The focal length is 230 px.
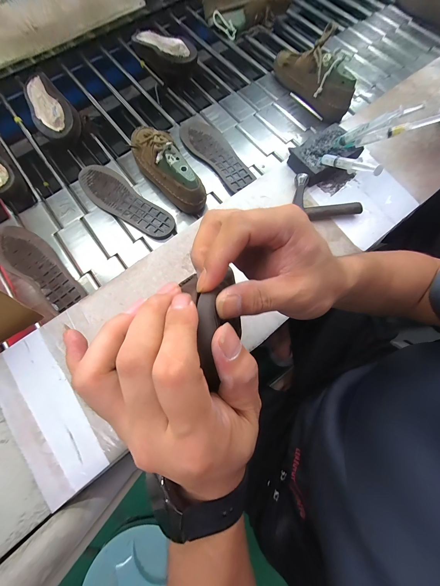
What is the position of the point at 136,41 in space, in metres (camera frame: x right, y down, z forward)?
(-0.233, -0.704, 0.632)

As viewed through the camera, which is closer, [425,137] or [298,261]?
[298,261]

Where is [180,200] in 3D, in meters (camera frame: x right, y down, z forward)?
(-0.083, -0.195, 0.476)

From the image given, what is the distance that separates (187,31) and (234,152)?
1.773 feet

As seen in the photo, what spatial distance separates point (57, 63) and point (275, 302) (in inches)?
40.47

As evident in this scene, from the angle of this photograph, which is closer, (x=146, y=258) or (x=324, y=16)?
(x=146, y=258)

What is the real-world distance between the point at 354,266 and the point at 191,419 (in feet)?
0.637

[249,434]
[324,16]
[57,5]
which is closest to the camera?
[249,434]

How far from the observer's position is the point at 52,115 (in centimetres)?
50.9

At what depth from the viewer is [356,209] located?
427mm

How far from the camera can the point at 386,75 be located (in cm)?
65.6

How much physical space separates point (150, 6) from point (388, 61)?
0.753m

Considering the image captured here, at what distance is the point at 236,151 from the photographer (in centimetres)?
55.6

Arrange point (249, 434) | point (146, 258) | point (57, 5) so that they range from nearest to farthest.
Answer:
1. point (249, 434)
2. point (146, 258)
3. point (57, 5)

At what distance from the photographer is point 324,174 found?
0.457 metres

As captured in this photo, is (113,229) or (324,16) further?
(324,16)

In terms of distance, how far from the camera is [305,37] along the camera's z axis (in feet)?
2.350

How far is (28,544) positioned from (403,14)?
59.04 inches

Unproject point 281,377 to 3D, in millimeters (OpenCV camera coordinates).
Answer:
(165, 228, 608)

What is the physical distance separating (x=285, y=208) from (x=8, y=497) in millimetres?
456

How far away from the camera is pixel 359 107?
624 mm

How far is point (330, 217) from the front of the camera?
432 mm

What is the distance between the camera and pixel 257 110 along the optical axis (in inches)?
23.82
